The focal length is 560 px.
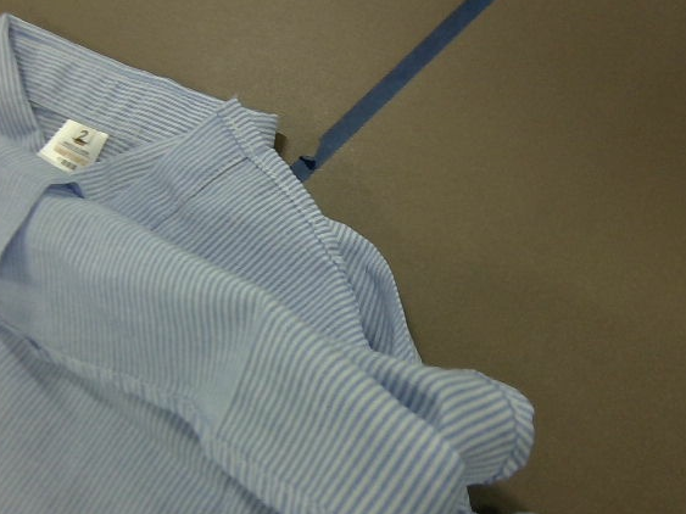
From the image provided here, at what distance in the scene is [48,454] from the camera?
20.9 cm

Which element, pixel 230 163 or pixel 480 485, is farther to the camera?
pixel 230 163

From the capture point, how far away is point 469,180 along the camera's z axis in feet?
0.748

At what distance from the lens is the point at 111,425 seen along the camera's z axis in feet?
0.690

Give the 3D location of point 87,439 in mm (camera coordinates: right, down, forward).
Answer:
(-97, 69, 211)

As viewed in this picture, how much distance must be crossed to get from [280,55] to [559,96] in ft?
0.413

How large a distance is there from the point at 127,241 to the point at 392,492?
12.3 cm

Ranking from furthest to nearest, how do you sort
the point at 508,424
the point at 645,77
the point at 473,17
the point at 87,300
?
the point at 473,17 → the point at 645,77 → the point at 87,300 → the point at 508,424

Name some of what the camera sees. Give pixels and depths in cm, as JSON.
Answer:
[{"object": "small white neck label", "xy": [74, 144], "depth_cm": 26.0}, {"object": "shirt", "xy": [188, 373], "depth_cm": 18.9}]

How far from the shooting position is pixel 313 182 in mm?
239

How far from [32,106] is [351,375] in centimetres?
21.5

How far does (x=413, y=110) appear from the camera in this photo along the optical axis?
243mm

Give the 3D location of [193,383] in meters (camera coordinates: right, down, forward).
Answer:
(-0.050, 0.042, 0.188)

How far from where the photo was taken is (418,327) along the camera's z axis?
211mm

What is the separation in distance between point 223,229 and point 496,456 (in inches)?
5.10

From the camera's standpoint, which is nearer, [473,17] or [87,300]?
[87,300]

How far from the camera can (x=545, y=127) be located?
23.1 centimetres

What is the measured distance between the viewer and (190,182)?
0.238 m
